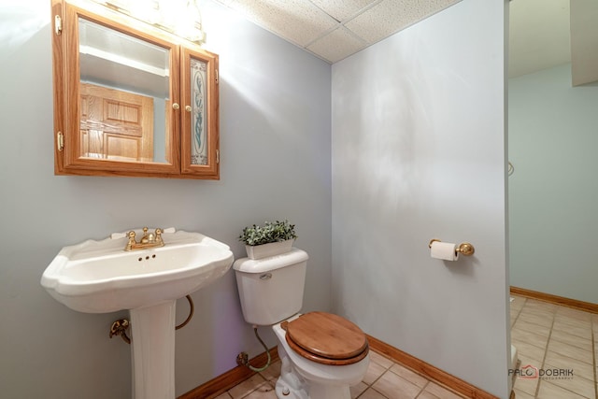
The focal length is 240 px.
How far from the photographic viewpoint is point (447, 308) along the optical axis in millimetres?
1402

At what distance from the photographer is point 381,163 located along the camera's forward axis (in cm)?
168

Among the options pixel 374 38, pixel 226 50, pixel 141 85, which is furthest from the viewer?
pixel 374 38

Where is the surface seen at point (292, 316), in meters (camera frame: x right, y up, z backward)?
(-0.04, -0.73, -1.47)

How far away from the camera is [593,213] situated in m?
2.20

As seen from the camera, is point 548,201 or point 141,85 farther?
point 548,201

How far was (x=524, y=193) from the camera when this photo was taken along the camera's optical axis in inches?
102

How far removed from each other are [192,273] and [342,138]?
1.52 m

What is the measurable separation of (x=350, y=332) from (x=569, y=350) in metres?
1.83

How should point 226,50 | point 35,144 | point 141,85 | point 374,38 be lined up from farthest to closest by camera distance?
point 374,38 > point 226,50 > point 141,85 > point 35,144

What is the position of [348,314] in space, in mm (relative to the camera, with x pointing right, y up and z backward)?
(406, -933, -1916)

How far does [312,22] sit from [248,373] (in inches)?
88.7

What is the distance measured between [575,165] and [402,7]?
2.43 meters

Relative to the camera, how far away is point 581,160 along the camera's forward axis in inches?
89.1

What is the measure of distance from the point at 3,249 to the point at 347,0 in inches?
75.5

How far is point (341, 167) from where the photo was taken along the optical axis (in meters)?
1.94

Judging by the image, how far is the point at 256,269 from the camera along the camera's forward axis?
129 cm

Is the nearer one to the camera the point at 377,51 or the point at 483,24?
the point at 483,24

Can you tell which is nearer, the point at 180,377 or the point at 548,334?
the point at 180,377

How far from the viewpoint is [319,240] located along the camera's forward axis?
1.92 metres

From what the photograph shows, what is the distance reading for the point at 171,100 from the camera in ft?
3.78

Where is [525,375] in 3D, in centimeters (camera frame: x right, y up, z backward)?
(143, -111, -149)

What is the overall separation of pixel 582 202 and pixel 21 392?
4062mm
